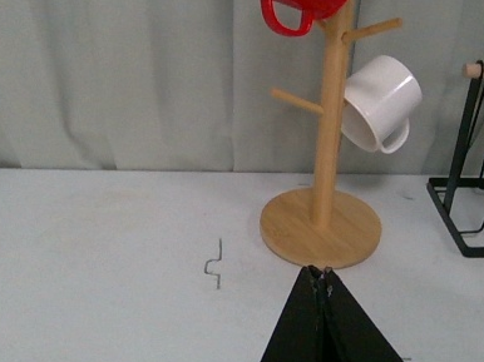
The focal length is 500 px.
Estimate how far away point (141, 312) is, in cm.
42.9
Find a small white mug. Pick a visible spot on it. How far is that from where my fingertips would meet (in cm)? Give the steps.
Where the fingertips would meet: pixel (305, 270), depth ≈ 10.2 cm
Small white mug: pixel (383, 92), depth ≈ 44.8 cm
Ahead = object depth - fingertip depth = 44.8 - 10.2 = 34.6 cm
Right of the fingertips ≈ 10.0 cm
Down from the fingertips ≈ -8.7 cm
Total distance = sqrt(ahead^2 + right^2 + down^2) = sqrt(34.6^2 + 10.0^2 + (-8.7)^2) = 37.1 cm
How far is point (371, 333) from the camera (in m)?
0.079
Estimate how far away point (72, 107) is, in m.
0.551
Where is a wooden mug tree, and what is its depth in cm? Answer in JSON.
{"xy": [316, 226], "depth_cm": 51.0}
